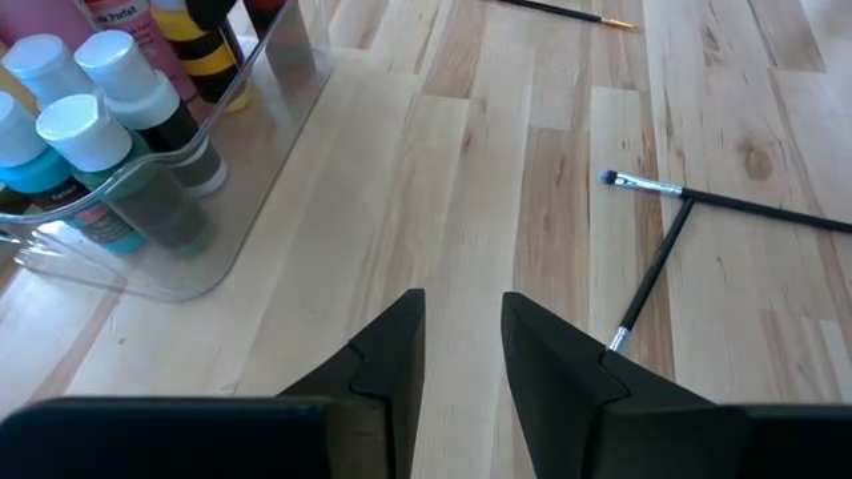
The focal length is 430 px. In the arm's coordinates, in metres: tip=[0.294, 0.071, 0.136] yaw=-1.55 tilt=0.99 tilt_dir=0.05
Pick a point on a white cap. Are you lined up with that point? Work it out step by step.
White cap: pixel (77, 127)
Where the gripper would land if lowered straight down: (462, 435)
Error right in the picture ≈ -0.155 m
Error up in the picture ≈ 0.094 m
Picture right, in the arm's axes = (cos(yaw), sin(yaw)) = (cos(-1.55), sin(-1.55)) = (0.021, -1.000)
Picture up, in the arm's axes = (-sin(yaw), cos(yaw)) = (1.000, 0.021)
Move = error right * picture right + error up * picture up = -0.155 * (0.021, -1.000) + 0.094 * (1.000, 0.021) = (0.091, 0.157) m
Goal = tip + move = (0.294, 0.071) + (0.091, 0.157) = (0.385, 0.228) m
Length of the move = sqrt(0.091^2 + 0.157^2) = 0.181 m
Lined up (within 0.02 m)? 0.181 >= 0.02, so no
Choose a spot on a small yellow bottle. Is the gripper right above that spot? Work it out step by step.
Small yellow bottle: pixel (211, 61)
Where the gripper would land if lowered straight down: (462, 435)
Error right in the picture ≈ -0.156 m
Error up in the picture ≈ 0.213 m
Picture right, in the arm's axes = (cos(yaw), sin(yaw)) = (cos(-1.55), sin(-1.55)) = (0.021, -1.000)
Picture up, in the arm's axes = (-sin(yaw), cos(yaw)) = (1.000, 0.021)
Move = error right * picture right + error up * picture up = -0.156 * (0.021, -1.000) + 0.213 * (1.000, 0.021) = (0.210, 0.160) m
Goal = tip + move = (0.294, 0.071) + (0.210, 0.160) = (0.504, 0.231) m
Length of the move = sqrt(0.210^2 + 0.160^2) = 0.264 m
Lined up (within 0.02 m)? 0.264 >= 0.02, so no
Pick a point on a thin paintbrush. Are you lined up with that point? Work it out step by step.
Thin paintbrush: pixel (617, 178)
Where the gripper would land if lowered straight down: (462, 435)
Error right in the picture ≈ 0.107 m
Error up in the picture ≈ 0.151 m
Picture right, in the arm's axes = (cos(yaw), sin(yaw)) = (cos(-1.55), sin(-1.55)) = (0.021, -1.000)
Picture up, in the arm's axes = (-sin(yaw), cos(yaw)) = (1.000, 0.021)
Move = error right * picture right + error up * picture up = 0.107 * (0.021, -1.000) + 0.151 * (1.000, 0.021) = (0.153, -0.104) m
Goal = tip + move = (0.294, 0.071) + (0.153, -0.104) = (0.447, -0.033) m
Length of the move = sqrt(0.153^2 + (-0.104)^2) = 0.185 m
Lined up (within 0.02 m)? 0.185 >= 0.02, so no
